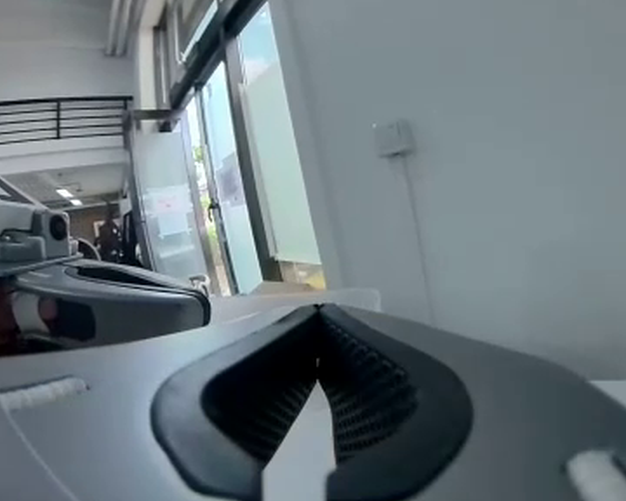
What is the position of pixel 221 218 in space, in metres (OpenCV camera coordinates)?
(-0.881, -0.286, 2.466)

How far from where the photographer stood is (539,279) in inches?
18.79

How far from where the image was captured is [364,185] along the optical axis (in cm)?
75.1

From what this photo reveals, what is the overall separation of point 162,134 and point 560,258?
11.648ft

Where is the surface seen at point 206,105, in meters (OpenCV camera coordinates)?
(-1.080, -1.372, 2.203)

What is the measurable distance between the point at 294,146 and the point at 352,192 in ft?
2.694

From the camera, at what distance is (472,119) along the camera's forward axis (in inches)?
18.52

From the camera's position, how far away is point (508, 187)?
46.8 centimetres

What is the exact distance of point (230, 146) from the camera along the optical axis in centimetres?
203.0

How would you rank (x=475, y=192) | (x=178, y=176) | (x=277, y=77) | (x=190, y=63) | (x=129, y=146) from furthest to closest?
(x=178, y=176)
(x=129, y=146)
(x=190, y=63)
(x=277, y=77)
(x=475, y=192)

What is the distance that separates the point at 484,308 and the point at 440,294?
117 millimetres

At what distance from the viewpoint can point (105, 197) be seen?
5.218 meters

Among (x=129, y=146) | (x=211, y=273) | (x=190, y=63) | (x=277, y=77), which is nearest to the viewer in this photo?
(x=277, y=77)

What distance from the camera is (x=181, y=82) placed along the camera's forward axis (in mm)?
2336

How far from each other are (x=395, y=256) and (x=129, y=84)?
5.964 metres

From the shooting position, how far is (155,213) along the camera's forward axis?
2.779 m

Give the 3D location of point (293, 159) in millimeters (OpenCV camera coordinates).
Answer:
(-124, -540, 1497)

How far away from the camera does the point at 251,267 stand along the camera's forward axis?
2.278 m

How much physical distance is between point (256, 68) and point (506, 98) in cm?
169.1

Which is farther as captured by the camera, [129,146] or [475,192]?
[129,146]

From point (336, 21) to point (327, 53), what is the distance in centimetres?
10.7

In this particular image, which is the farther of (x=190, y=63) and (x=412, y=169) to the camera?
(x=190, y=63)

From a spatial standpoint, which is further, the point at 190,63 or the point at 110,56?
the point at 110,56
